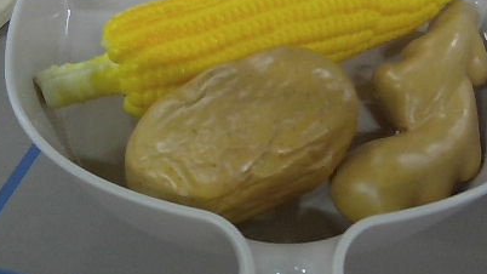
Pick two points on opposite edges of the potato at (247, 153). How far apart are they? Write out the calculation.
Real size ≈ 5.7 cm
Edge pixels: (210, 69), (272, 207)
Size in the image = √((272 - 210)² + (207 - 69)²) = 151 px
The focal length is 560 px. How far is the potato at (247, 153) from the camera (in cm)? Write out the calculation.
Distance from the camera = focal length · real size / size in the image = 560 · 5.7 / 151 = 21.1 cm
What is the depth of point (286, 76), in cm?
20.9
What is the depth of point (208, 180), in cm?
19.0
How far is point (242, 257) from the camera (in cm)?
16.2
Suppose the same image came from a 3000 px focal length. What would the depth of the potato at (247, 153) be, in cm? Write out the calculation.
Distance from the camera = focal length · real size / size in the image = 3000 · 5.7 / 151 = 113.2 cm
